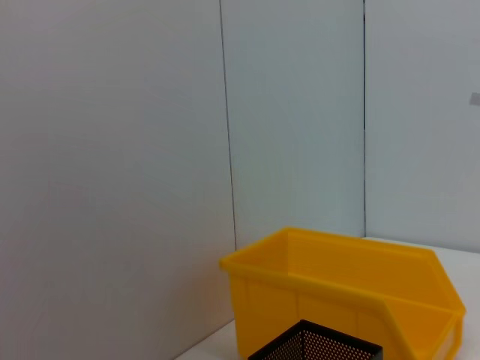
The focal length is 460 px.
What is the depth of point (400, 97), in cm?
81.5
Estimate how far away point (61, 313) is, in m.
0.41
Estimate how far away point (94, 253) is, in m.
0.43
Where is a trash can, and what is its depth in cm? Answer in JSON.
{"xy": [337, 293], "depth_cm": 40.9}
